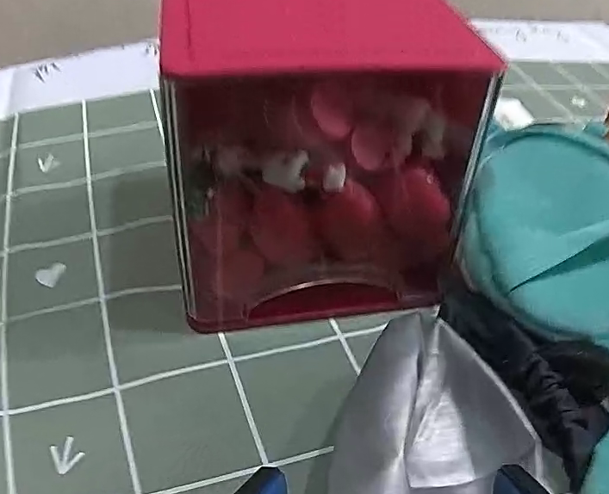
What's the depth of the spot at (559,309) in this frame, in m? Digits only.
0.226
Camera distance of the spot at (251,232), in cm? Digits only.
23.7
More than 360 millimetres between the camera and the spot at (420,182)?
no
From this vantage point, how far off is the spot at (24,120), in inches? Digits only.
15.2
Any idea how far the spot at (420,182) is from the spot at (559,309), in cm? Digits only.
7.2
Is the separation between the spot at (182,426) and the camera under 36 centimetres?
yes
